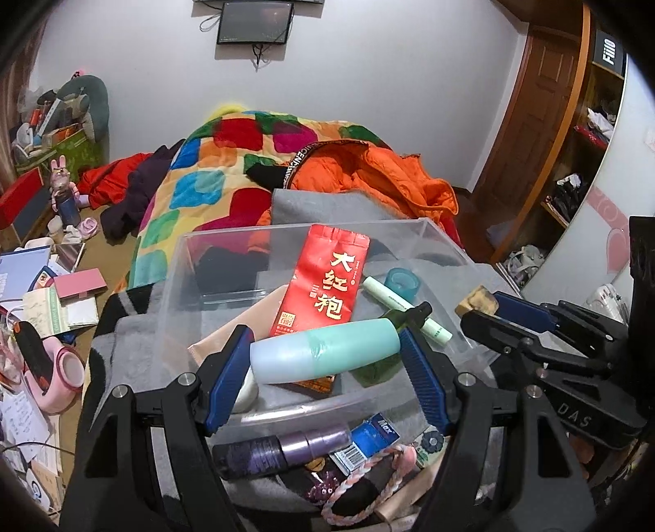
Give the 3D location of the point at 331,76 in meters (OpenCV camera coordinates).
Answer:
(0.025, -1.196, 1.273)

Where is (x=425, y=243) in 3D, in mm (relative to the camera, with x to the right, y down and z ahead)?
(111, -24, 271)

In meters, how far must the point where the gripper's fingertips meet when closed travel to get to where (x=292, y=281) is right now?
0.078

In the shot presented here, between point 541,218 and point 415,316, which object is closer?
point 415,316

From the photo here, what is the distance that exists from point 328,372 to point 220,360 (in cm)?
4.8

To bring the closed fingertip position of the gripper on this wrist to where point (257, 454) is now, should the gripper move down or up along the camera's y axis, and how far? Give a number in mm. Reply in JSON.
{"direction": "down", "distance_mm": 77}

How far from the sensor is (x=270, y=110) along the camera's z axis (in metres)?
1.363

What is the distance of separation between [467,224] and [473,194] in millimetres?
587

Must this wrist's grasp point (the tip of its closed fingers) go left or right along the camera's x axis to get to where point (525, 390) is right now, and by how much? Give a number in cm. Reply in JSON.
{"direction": "right", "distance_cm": 6.8}

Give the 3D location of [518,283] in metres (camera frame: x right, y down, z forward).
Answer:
(1.172, 0.120, 1.219)

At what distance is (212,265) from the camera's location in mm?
218

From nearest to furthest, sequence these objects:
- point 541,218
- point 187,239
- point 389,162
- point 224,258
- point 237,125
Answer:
point 187,239 < point 224,258 < point 389,162 < point 237,125 < point 541,218

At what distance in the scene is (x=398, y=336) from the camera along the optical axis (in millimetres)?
117

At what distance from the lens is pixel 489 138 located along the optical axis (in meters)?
1.808

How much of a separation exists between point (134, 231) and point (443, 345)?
0.836 m

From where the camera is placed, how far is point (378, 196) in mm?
459

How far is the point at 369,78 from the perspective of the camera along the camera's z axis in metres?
1.323

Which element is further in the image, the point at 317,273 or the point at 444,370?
the point at 317,273

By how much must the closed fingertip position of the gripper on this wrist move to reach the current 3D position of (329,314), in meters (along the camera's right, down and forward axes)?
(0.001, 0.003, 0.059)

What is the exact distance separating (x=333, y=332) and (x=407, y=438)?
123 millimetres

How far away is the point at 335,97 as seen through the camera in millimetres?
1392

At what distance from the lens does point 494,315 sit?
162mm

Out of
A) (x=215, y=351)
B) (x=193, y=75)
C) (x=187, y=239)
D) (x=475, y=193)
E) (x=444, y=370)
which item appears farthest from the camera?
(x=475, y=193)

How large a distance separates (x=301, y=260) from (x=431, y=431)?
0.174 meters

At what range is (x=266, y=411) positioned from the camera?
9.9 centimetres

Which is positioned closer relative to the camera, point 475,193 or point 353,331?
point 353,331

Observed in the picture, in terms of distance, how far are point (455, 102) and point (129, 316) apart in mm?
2267
